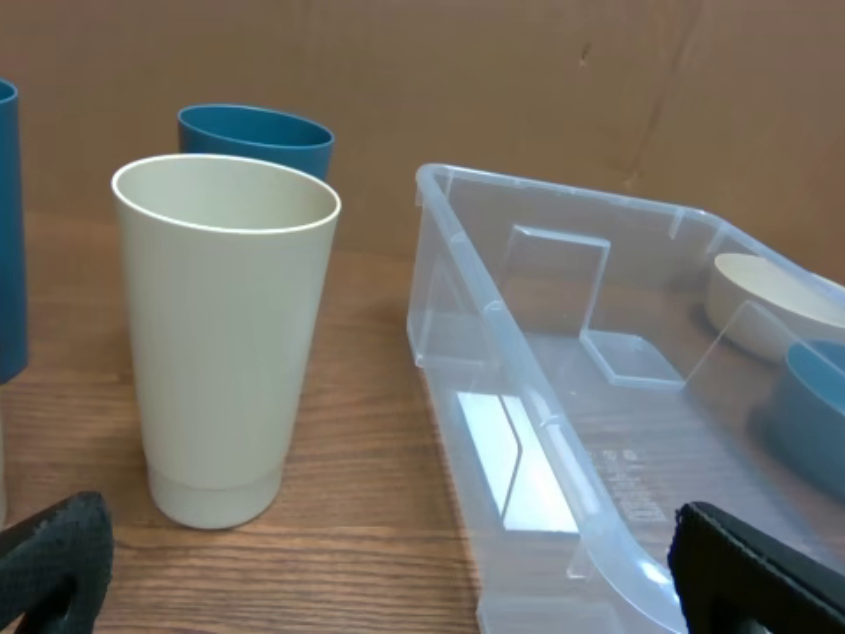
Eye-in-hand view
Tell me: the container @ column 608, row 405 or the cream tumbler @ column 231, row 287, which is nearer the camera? The cream tumbler
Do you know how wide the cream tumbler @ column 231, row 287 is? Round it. 0.07 meters
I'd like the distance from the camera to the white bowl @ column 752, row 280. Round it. 0.45 meters
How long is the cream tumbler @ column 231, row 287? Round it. 0.18 meters
